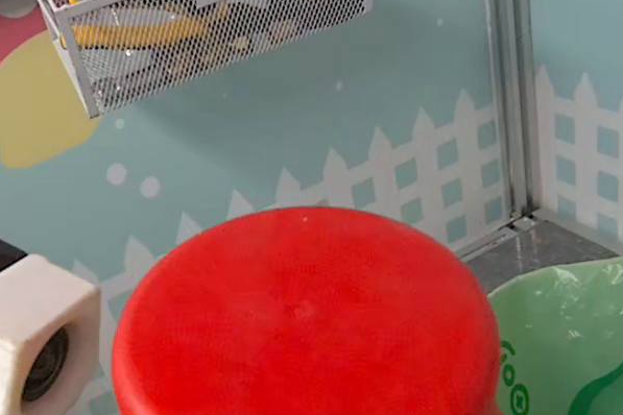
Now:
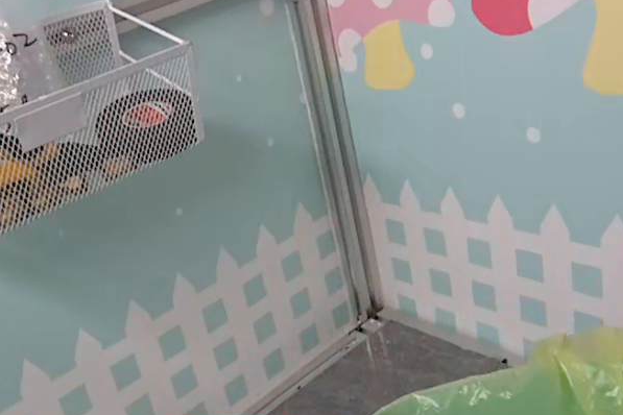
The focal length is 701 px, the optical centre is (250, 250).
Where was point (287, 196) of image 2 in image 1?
[451, 80]
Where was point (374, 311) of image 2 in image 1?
[529, 209]
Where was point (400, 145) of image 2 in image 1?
[583, 33]
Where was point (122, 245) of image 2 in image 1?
[281, 113]
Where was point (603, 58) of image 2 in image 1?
out of view
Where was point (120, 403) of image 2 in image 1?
hidden
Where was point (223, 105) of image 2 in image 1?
out of view
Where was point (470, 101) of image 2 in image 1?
out of view
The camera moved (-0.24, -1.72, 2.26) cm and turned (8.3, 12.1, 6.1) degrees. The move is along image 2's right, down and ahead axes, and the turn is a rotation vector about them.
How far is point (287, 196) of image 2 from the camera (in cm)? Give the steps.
In image 1: (451, 80)
Lens distortion: small, but non-square pixels can throw off triangulation
Depth by eye ≈ 84.6 cm
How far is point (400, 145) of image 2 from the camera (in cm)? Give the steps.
In image 1: (583, 33)
Lens distortion: small, but non-square pixels can throw off triangulation
Depth by eye ≈ 79.2 cm
